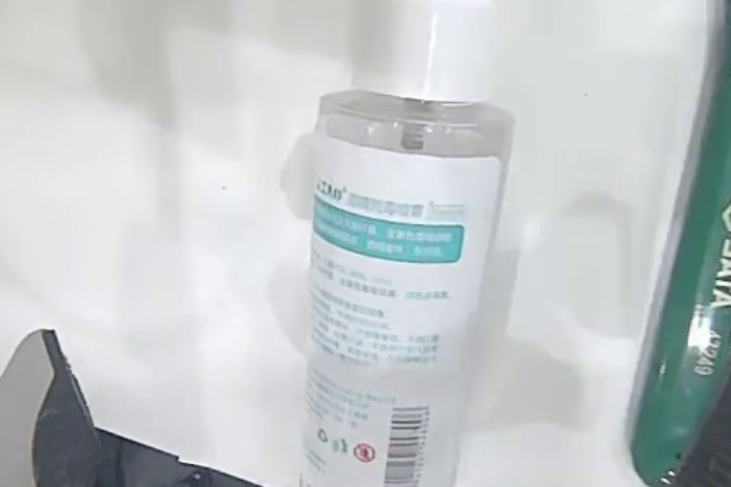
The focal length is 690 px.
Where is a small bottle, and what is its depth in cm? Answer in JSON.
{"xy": [411, 152], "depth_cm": 12.6}
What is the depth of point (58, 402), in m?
0.10
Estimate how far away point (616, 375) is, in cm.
16.9
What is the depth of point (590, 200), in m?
0.15
